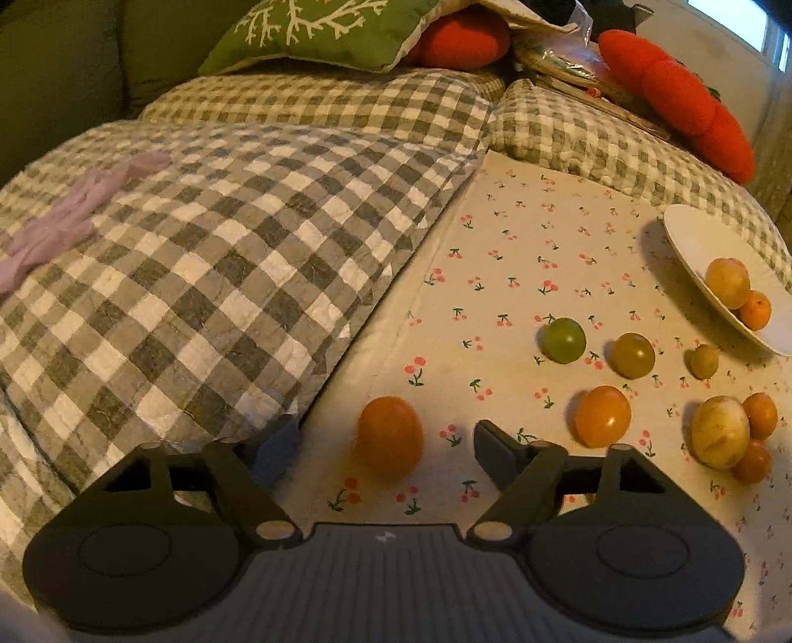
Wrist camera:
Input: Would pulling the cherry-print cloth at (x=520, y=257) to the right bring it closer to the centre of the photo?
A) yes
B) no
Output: B
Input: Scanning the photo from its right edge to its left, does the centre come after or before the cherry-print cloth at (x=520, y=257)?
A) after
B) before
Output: A
